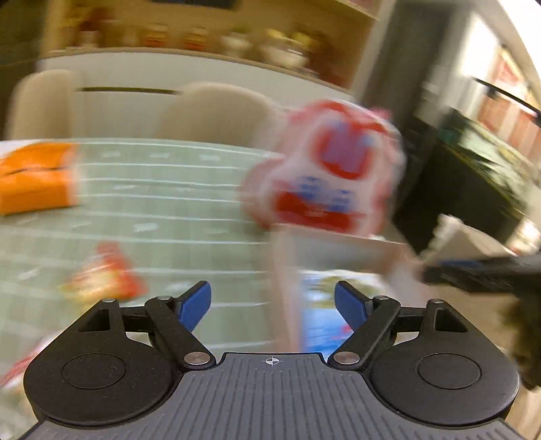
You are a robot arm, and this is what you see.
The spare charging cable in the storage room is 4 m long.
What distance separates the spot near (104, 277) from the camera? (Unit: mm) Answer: 218 millimetres
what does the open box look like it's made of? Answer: It looks like cardboard.
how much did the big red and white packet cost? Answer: Can't tell its price from the photo.
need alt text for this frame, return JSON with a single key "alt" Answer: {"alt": "Blurry view past black gripper fingers of a table with colourful packets and an open box"}
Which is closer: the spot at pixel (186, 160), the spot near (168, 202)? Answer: The spot near (168, 202)
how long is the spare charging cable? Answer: 4 m
